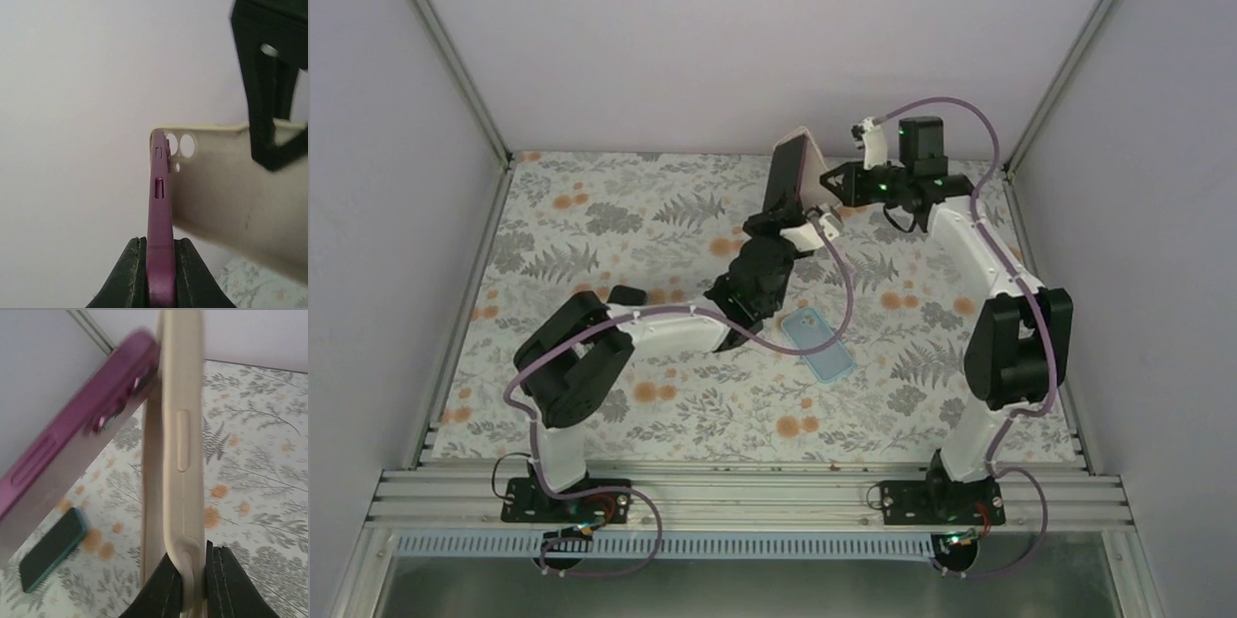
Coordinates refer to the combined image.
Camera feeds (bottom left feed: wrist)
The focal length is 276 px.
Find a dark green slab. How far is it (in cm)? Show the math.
Pixel: (52, 548)
Endpoints: (20, 583), (84, 516)
Apparent span = sqrt((84 - 20)**2 + (583 - 516)**2) = 93 px
Real span ~ 15.3 cm
Depth = focal length * real span / apparent span = 276 * 15.3 / 93 = 45.4 cm
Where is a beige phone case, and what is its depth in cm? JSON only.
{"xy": [180, 438], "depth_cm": 7.7}
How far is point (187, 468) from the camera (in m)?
0.077
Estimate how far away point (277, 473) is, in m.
0.355
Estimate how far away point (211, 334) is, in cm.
46.4
